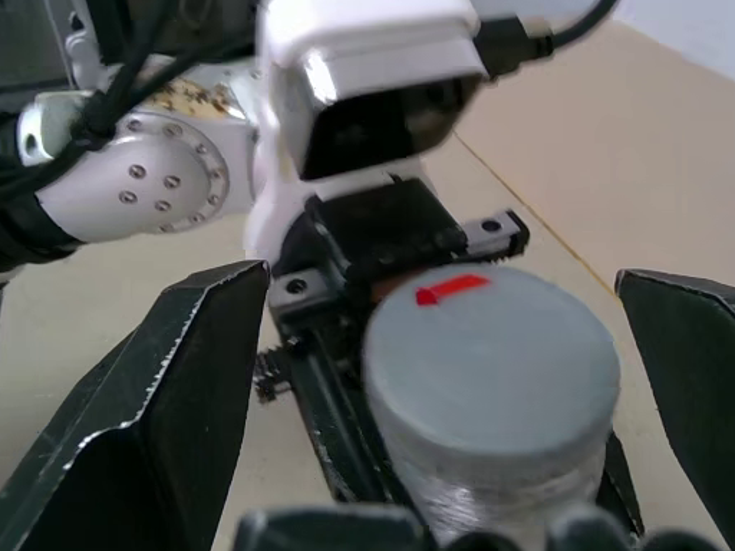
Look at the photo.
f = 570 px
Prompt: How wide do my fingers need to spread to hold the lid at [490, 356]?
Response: approx. 4.4 cm

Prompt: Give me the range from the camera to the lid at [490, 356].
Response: approx. 10.3 cm

